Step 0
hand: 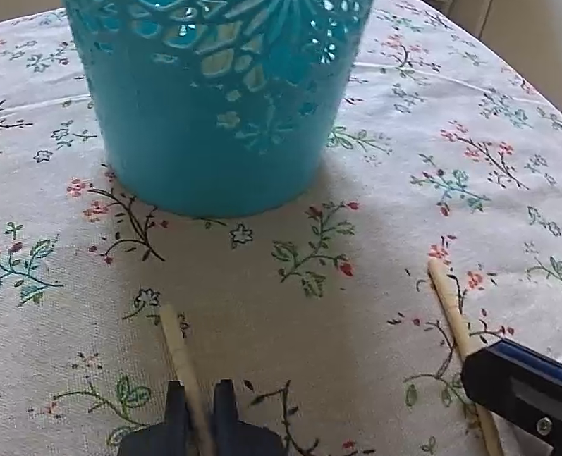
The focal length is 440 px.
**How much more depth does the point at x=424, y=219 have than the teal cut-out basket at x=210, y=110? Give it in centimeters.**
6.2

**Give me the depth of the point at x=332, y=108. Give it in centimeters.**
15.9

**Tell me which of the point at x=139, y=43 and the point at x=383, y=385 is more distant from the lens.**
point at x=383, y=385

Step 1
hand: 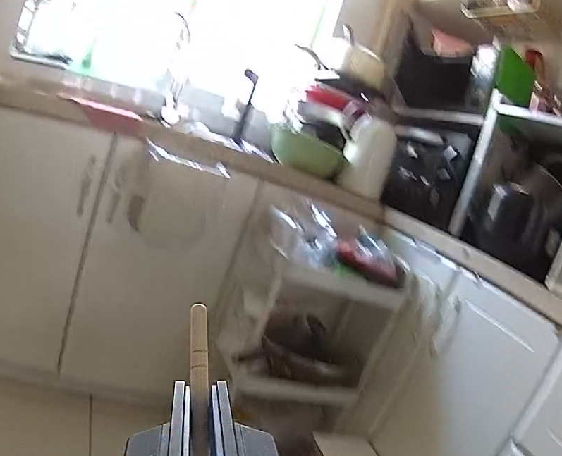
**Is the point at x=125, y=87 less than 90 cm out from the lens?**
no

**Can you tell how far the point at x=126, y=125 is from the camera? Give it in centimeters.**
92.5

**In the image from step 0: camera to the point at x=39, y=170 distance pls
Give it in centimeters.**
17.6

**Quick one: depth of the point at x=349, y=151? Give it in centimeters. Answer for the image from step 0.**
21.4

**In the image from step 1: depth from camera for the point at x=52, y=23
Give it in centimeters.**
126.3

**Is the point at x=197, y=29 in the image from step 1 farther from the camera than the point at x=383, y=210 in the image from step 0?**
yes

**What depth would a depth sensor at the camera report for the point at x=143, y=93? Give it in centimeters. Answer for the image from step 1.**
142.6

